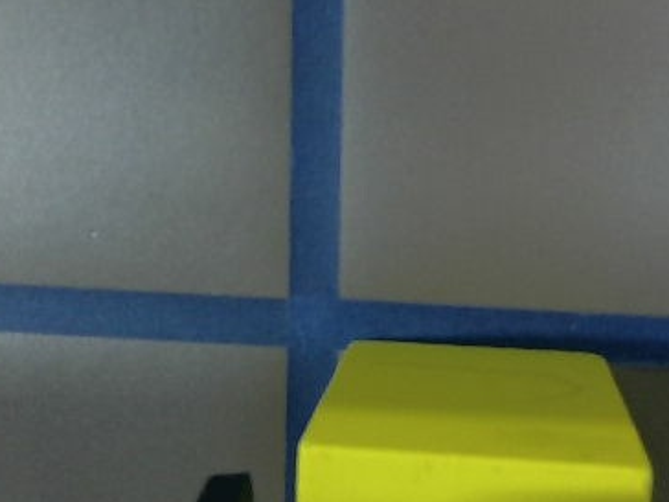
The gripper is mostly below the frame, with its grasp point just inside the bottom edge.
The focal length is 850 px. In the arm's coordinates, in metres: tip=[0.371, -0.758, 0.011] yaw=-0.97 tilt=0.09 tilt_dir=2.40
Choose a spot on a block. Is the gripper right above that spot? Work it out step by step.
Block: at (471, 480)
Going straight down, the gripper lands at: (488, 469)
Error right in the picture ≈ -0.001 m
Error up in the picture ≈ 0.023 m
Picture right, in the arm's axes = (cos(yaw), sin(yaw)) = (cos(-0.97), sin(-0.97)) = (0.565, -0.825)
Picture up, in the arm's axes = (-sin(yaw), cos(yaw)) = (0.825, 0.565)
Move = error right * picture right + error up * picture up = -0.001 * (0.565, -0.825) + 0.023 * (0.825, 0.565) = (0.018, 0.014) m
Target = tip + move = (0.371, -0.758) + (0.018, 0.014) = (0.389, -0.744) m
Distance to move = sqrt(0.018^2 + 0.014^2) = 0.023 m
Lined up (within 0.02 m)? 0.023 >= 0.02, so no
